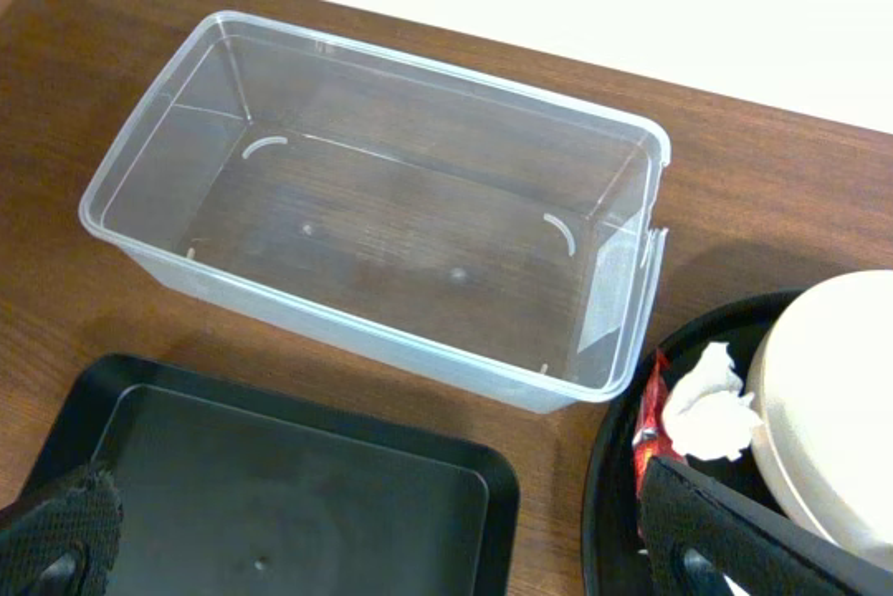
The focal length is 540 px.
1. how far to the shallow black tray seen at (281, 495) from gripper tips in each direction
left by 0.063 metres, down by 0.182 metres, forward by 0.173 metres
